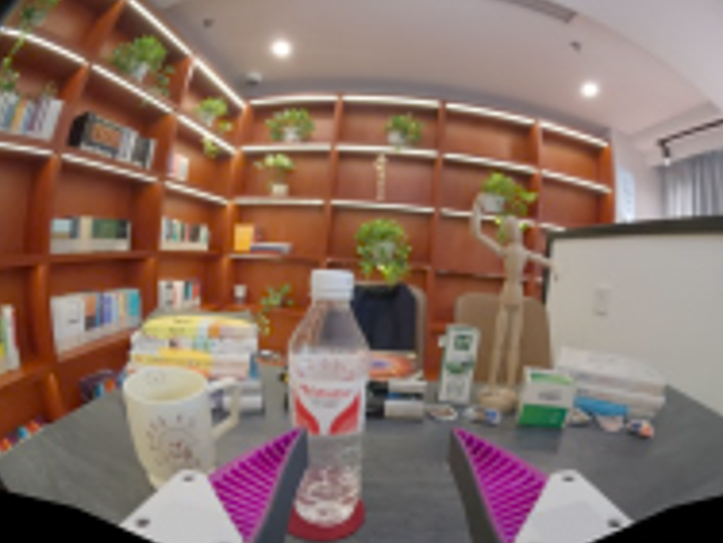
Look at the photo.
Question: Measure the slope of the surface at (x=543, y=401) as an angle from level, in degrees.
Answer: 90°.

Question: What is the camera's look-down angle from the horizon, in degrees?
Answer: 3°.

